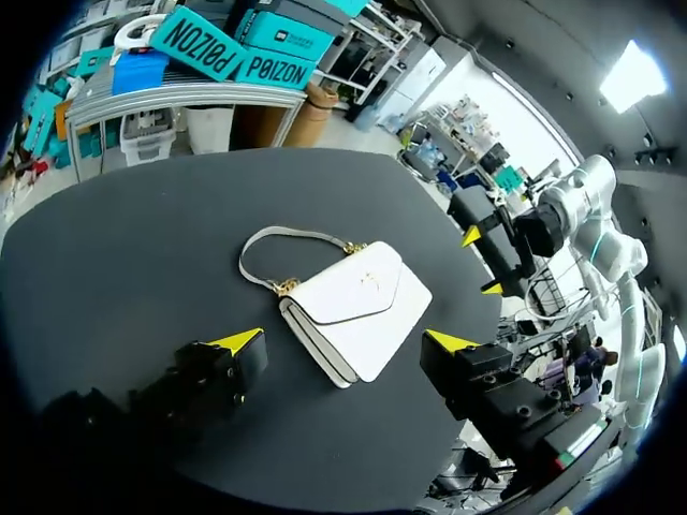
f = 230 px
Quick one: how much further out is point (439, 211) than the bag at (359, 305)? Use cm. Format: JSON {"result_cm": 45.9}
